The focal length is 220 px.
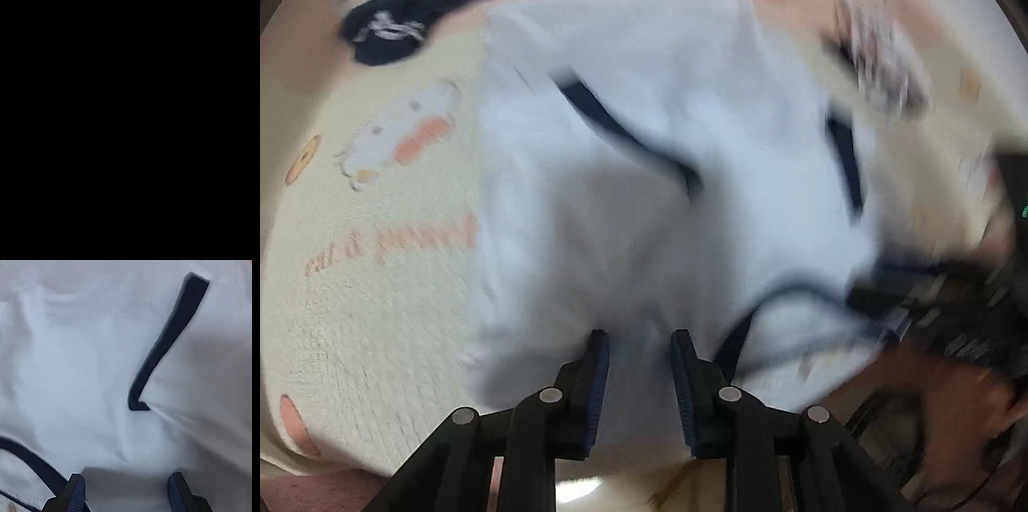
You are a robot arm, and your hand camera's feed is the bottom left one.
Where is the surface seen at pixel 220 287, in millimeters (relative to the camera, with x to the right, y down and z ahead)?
(71, -79, 144)

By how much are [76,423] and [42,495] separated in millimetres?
51

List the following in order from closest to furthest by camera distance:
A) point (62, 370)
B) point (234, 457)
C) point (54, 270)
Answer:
point (234, 457)
point (62, 370)
point (54, 270)

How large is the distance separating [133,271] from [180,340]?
8.3cm

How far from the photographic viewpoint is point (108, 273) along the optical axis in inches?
6.73

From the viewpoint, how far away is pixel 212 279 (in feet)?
0.49

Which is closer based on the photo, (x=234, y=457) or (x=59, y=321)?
(x=234, y=457)

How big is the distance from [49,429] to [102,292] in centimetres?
10.9

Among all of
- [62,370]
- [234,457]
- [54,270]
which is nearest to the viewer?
[234,457]

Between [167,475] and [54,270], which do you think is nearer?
[167,475]

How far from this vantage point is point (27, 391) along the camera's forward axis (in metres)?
0.14

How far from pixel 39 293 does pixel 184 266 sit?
0.13m

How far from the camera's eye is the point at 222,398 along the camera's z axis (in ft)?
0.37

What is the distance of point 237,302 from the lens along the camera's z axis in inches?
5.37

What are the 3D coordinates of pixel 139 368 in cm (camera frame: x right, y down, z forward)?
(0.8, -1.0, 12.8)

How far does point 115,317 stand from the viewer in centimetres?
14.5

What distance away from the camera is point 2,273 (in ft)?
0.75

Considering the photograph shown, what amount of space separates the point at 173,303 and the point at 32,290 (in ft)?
0.44

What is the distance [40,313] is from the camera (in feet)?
0.53

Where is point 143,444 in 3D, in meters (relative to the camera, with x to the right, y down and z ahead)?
(0.010, 0.032, 0.116)

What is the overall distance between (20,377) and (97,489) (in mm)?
95

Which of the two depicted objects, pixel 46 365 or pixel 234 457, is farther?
pixel 46 365

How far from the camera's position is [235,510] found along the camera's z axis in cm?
9.4
